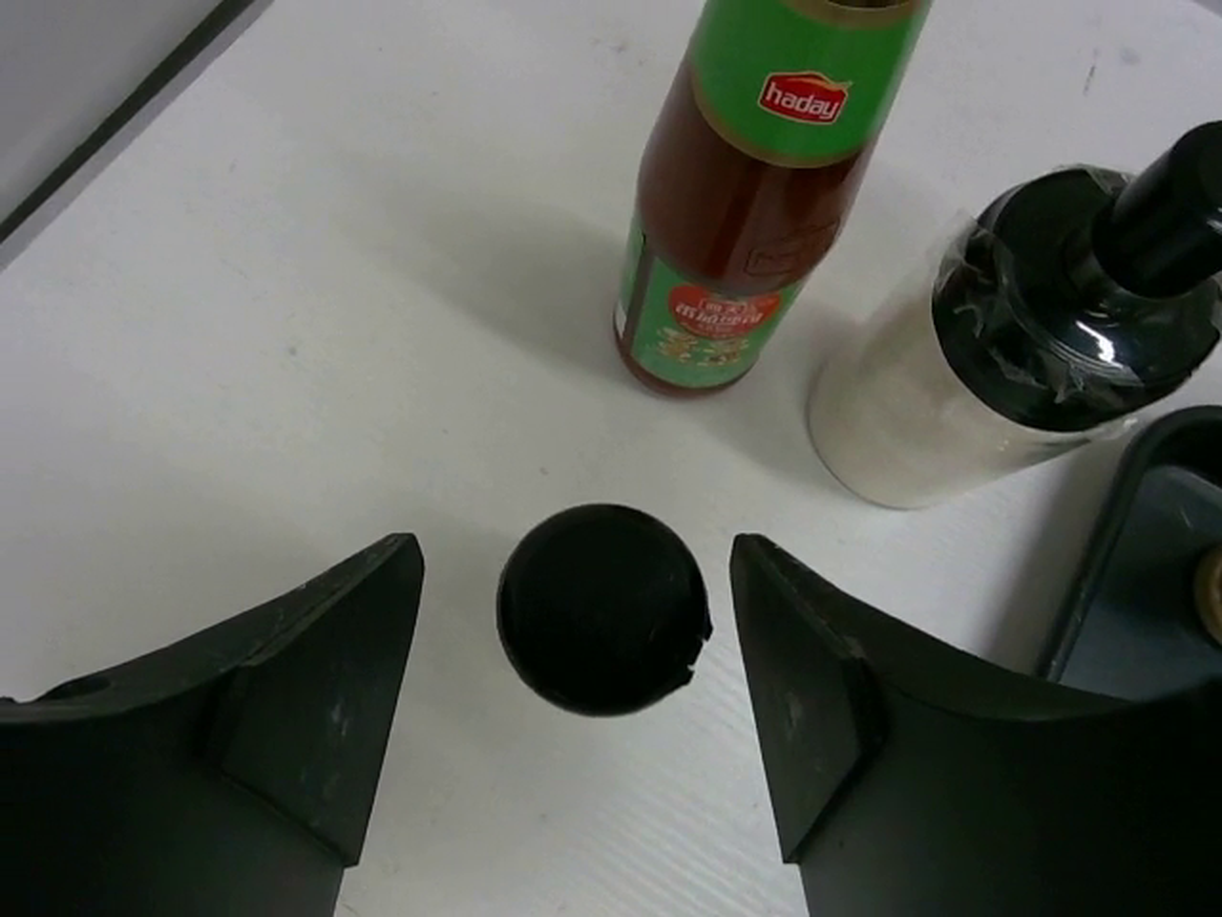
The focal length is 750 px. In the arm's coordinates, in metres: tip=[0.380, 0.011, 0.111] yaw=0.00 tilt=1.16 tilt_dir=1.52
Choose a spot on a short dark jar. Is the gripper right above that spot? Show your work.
Short dark jar: pixel (604, 608)
Spot straight below the gripper: (573, 552)
Gap right in the picture ≈ 0.005 m
Gap up in the picture ≈ -0.011 m
Picture right, in the arm's axes = (cos(yaw), sin(yaw)) = (cos(0.00), sin(0.00)) = (1.000, 0.000)
Picture up, in the arm's axes = (-sin(yaw), cos(yaw)) = (0.000, 1.000)
Move = gap right × picture right + gap up × picture up = 0.005 × (1.000, 0.000) + (-0.011) × (0.000, 1.000) = (0.005, -0.011) m
Goal = tip + move = (0.380, 0.011) + (0.005, -0.011) = (0.385, 0.000) m
Length of the move = √(0.005² + (-0.011)²) = 0.012 m
Lined up (within 0.02 m)? 0.012 < 0.02, so yes
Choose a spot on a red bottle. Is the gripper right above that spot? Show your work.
Red bottle: pixel (745, 211)
Spot straight below the gripper: (573, 552)
Gap right in the picture ≈ 0.036 m
Gap up in the picture ≈ 0.073 m
Picture right, in the arm's axes = (cos(yaw), sin(yaw)) = (cos(0.00), sin(0.00)) = (1.000, 0.000)
Picture up, in the arm's axes = (-sin(yaw), cos(yaw)) = (0.000, 1.000)
Move = gap right × picture right + gap up × picture up = 0.036 × (1.000, 0.000) + 0.073 × (0.000, 1.000) = (0.036, 0.073) m
Goal = tip + move = (0.380, 0.011) + (0.036, 0.073) = (0.416, 0.084) m
Length of the move = √(0.036² + 0.073²) = 0.081 m
Lined up (within 0.02 m)? 0.081 ≥ 0.02, so no
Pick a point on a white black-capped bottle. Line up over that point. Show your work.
White black-capped bottle: pixel (984, 363)
Spot straight below the gripper: (573, 552)
Gap right in the picture ≈ 0.093 m
Gap up in the picture ≈ 0.044 m
Picture right, in the arm's axes = (cos(yaw), sin(yaw)) = (cos(0.00), sin(0.00)) = (1.000, 0.000)
Picture up, in the arm's axes = (-sin(yaw), cos(yaw)) = (0.000, 1.000)
Move = gap right × picture right + gap up × picture up = 0.093 × (1.000, 0.000) + 0.044 × (0.000, 1.000) = (0.093, 0.044) m
Goal = tip + move = (0.380, 0.011) + (0.093, 0.044) = (0.473, 0.055) m
Length of the move = √(0.093² + 0.044²) = 0.103 m
Already lined up (within 0.02 m)? 0.103 ≥ 0.02, so no
